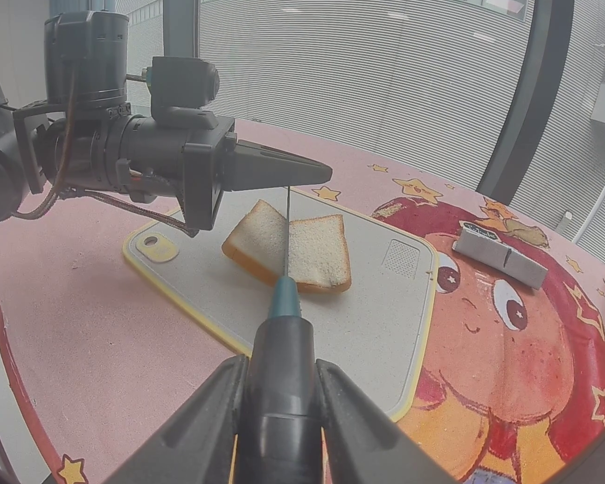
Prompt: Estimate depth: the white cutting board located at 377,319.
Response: About 16.7 cm

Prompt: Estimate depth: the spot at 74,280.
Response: About 15.0 cm

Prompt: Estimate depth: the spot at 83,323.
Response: About 12.6 cm

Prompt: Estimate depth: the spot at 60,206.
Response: About 22.1 cm

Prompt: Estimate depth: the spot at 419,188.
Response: About 37.8 cm

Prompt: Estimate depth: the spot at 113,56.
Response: About 9.7 cm

